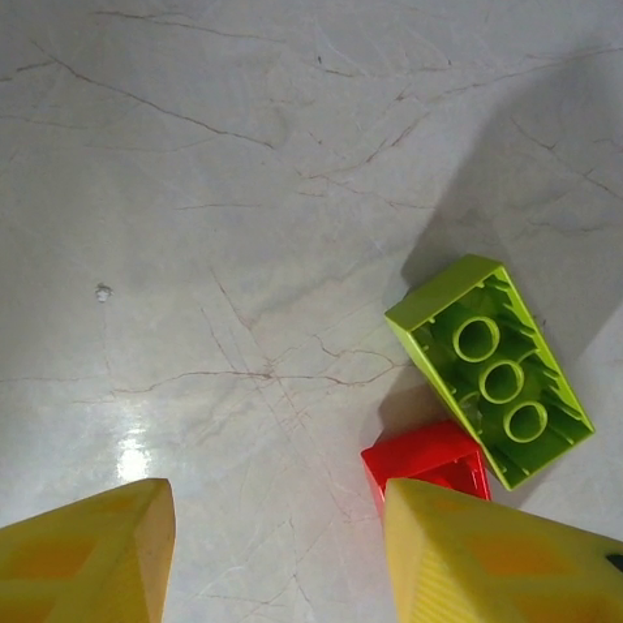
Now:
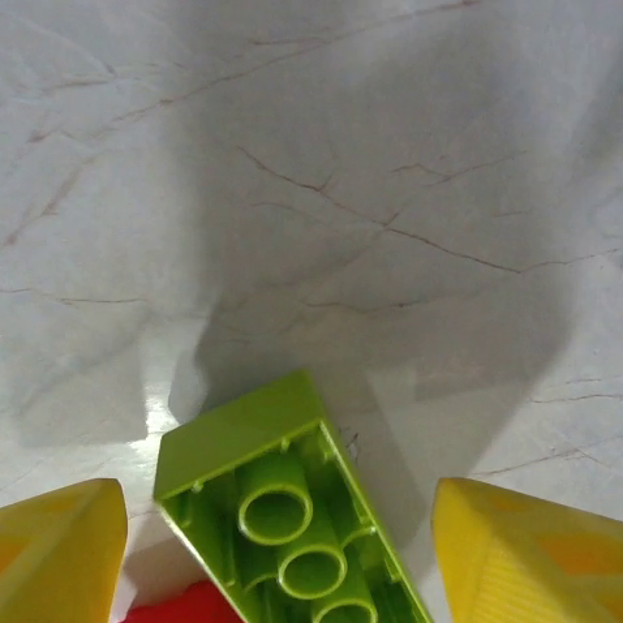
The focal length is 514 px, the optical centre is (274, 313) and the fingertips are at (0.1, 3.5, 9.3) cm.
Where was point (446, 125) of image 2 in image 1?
out of view
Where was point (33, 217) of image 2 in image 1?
[385, 146]
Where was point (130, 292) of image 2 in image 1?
[430, 202]
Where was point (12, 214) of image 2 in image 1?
[374, 143]
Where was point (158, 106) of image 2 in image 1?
[471, 87]
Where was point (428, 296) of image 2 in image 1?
[602, 226]
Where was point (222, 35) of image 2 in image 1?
[513, 50]
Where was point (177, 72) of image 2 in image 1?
[485, 69]
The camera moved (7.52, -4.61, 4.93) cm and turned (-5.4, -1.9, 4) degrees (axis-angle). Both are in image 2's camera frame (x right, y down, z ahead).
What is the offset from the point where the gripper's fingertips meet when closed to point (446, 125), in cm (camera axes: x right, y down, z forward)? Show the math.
In image 1: out of view, so can't triangulate
Depth ≈ 9.3 cm
Right of the camera = (x - centre x) × depth / focal length = (446 - 274) × 9.3 / 514 = 3.1 cm
Down from the camera = (y - centre y) × depth / focal length = (125 - 313) × 9.3 / 514 = -3.4 cm
Offset = (right, down, depth) - fingertips = (3.1, -3.4, 9.3) - (0.1, 3.5, 9.3) = (3.0, -6.9, 0.0) cm
Is that point where the fingertips would close? no
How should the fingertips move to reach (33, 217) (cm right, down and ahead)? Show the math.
In image 1: (385, 146)
Lens distortion: small
Corrected for the turn = (385, 146) rotated by (5.4, 1.9, -4) degrees = (393, 81)
Shift in x = 393 - 33 = 360 px
Pixels from centre = 393 - 274 = 119 px
Depth = (focal length × move right - pixels from centre × move ahead) / shift = (514 × 7.52 - 119 × 4.93) / 360 = (3865.28 - 586.67) / 360 = 3278.61 / 360 = 9.1 cm
Right of the camera = (x - centre x) × depth / focal length = (33 - 274) × 9.1 / 514 = -4.3 cm
Down from the camera = (y - centre y) × depth / focal length = (217 - 313) × 9.1 / 514 = -1.7 cm
Offset = (right, down, depth) - fingertips = (-4.3, -1.7, 9.1) - (0.1, 3.5, 9.3) = (-4.4, -5.2, -0.2) cm
Is that point where the fingertips would close? no
